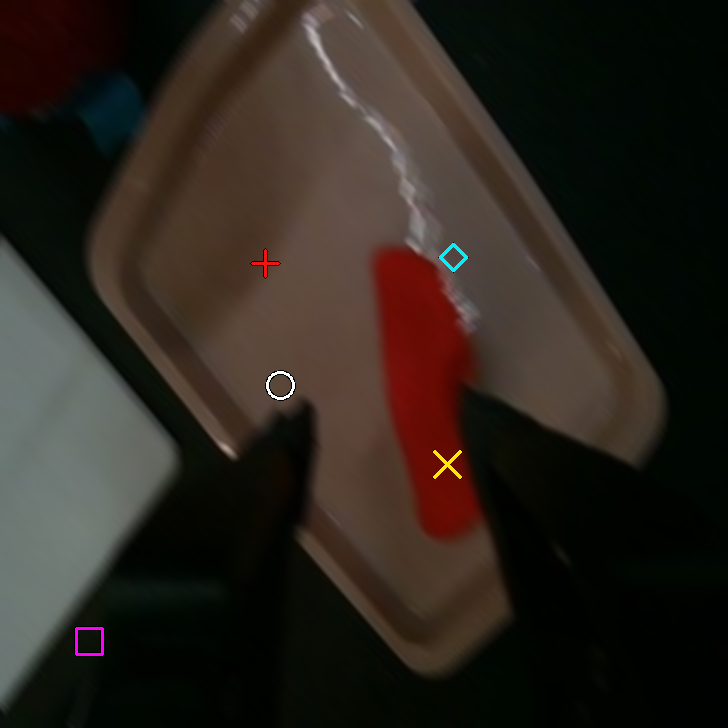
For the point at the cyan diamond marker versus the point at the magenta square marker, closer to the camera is the point at the cyan diamond marker.
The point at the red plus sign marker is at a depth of 7.2 inches.
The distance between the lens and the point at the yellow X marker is 7.4 inches.
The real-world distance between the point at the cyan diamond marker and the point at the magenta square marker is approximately 8.6 inches.
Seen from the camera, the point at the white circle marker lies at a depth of 7.5 inches.
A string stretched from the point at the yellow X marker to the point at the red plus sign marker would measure 3.9 inches.
